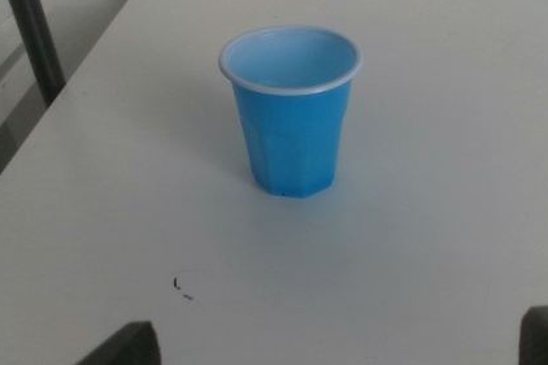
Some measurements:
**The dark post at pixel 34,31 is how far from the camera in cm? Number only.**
41

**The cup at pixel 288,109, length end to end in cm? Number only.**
10

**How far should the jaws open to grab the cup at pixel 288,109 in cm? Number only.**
6

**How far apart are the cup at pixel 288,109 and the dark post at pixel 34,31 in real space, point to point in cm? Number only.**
23

